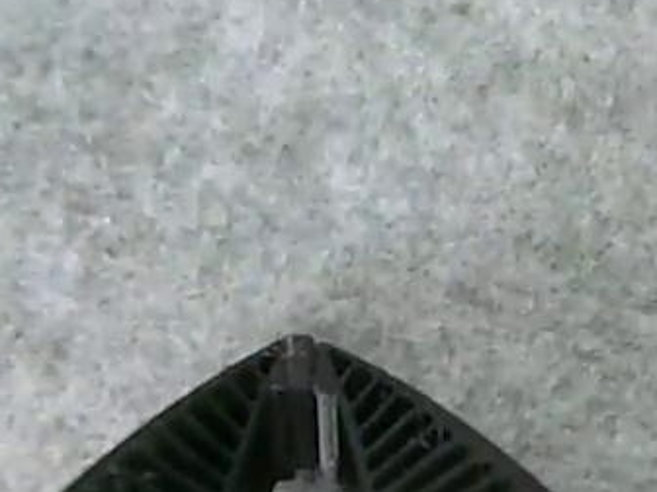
Question: From the camera, how far is pixel x=218, y=389? (Unit: cm) Answer in JSON.
Answer: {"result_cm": 11.3}

Question: From the camera, how far is pixel x=644, y=327? (Unit: cm) Answer in JSON.
Answer: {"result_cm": 13.0}

Question: From the camera, how far is pixel x=180, y=485? (Unit: cm) Answer in JSON.
Answer: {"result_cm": 9.6}

